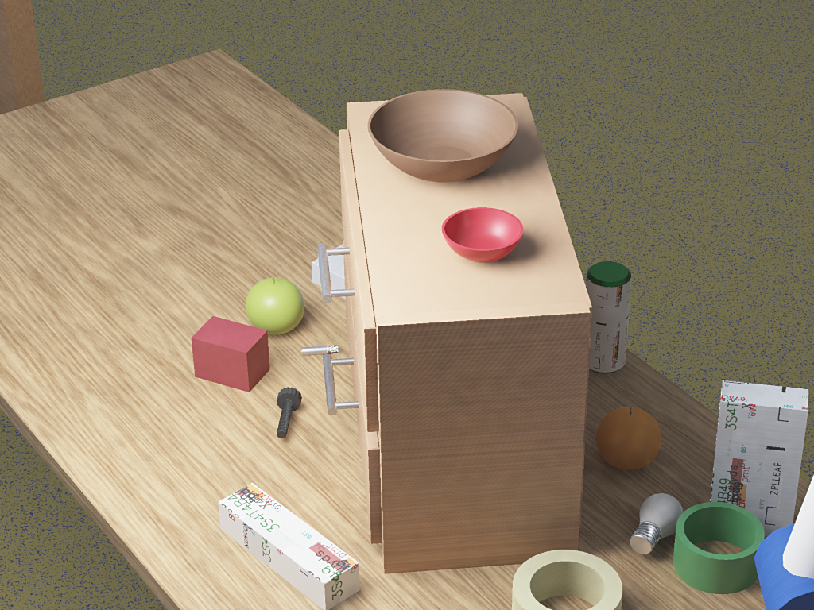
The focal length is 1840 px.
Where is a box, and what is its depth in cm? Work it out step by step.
Location: (760, 450)
Edges: (715, 455), (800, 463)
Size in the image = √((800 - 715)² + (463 - 455)²) = 85 px
Real size ≈ 8.9 cm
Depth = focal length · real size / size in the image = 1840 · 8.9 / 85 = 192.7 cm
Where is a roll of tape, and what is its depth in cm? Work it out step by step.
Location: (715, 565)
Edges: (710, 593), (724, 502)
Size in the image = √((724 - 710)² + (593 - 502)²) = 92 px
Real size ≈ 10.2 cm
Depth = focal length · real size / size in the image = 1840 · 10.2 / 92 = 204.0 cm
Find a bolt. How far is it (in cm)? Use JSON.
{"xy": [288, 405], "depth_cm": 216.5}
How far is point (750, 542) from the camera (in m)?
1.954
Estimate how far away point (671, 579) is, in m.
1.939
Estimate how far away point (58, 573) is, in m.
3.321
